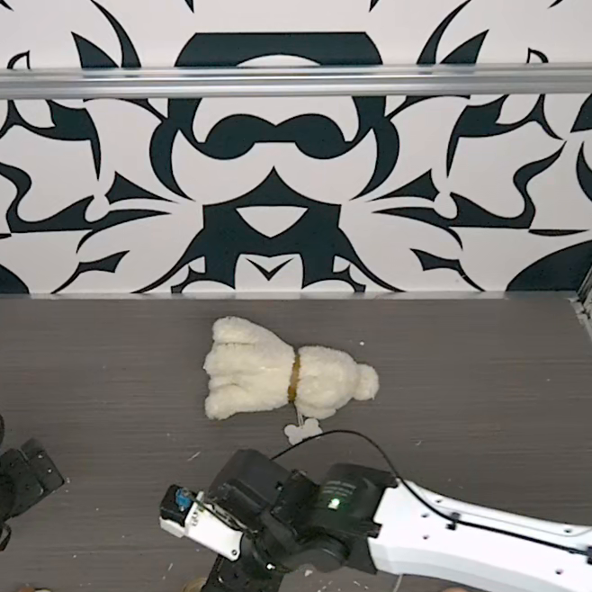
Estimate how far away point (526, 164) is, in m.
1.077
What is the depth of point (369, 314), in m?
1.254
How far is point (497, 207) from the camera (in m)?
1.140
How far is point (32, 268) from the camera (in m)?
1.217
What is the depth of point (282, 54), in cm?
93.5
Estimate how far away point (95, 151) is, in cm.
105.3
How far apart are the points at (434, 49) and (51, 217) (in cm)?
64.4
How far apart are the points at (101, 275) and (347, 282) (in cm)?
45.1
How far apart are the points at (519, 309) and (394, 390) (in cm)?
34.4
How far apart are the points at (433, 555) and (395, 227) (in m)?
0.759
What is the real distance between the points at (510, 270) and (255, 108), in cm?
56.7
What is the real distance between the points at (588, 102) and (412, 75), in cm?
26.6
